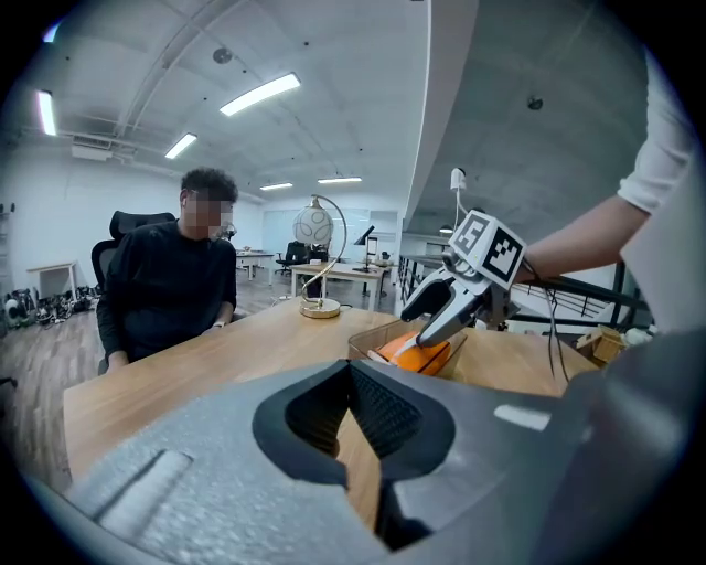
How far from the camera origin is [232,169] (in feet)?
13.726

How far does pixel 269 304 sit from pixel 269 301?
0.104 m

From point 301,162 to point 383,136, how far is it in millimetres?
2565

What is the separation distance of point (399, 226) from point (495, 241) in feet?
17.446

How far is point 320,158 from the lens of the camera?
4.122 metres

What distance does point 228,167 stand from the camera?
4.020 metres

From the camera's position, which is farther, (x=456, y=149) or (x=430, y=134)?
(x=456, y=149)

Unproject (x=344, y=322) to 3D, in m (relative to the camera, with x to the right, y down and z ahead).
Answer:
(-0.015, 0.140, 0.535)

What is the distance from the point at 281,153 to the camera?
381.1cm

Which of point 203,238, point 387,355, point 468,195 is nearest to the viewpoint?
point 387,355

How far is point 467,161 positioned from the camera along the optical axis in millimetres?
2956

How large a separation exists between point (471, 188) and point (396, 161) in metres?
2.377

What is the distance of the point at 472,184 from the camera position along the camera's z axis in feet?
12.293

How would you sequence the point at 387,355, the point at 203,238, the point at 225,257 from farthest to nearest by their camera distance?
1. the point at 225,257
2. the point at 203,238
3. the point at 387,355

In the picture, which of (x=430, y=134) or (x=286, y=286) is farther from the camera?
(x=286, y=286)

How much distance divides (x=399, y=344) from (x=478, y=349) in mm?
328

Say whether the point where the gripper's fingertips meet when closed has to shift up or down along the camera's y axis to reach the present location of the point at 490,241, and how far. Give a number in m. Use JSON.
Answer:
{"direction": "up", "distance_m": 0.097}

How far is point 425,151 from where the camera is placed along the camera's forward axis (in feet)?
4.789

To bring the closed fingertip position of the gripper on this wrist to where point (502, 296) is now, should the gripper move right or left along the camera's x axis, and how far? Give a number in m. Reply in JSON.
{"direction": "right", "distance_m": 0.189}

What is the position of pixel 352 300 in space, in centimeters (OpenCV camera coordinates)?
(6.3, 42.0, 336.8)

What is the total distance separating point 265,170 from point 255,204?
4.334ft

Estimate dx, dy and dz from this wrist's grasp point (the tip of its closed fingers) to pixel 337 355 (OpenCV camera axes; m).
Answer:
(-0.036, 0.118, 0.247)

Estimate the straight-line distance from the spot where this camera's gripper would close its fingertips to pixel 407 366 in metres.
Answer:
0.156

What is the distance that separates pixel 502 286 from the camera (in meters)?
0.154

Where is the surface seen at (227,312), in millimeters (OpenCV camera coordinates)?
(-537, 145, 636)

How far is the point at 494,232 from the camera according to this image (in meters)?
0.149

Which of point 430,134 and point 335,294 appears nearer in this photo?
point 430,134
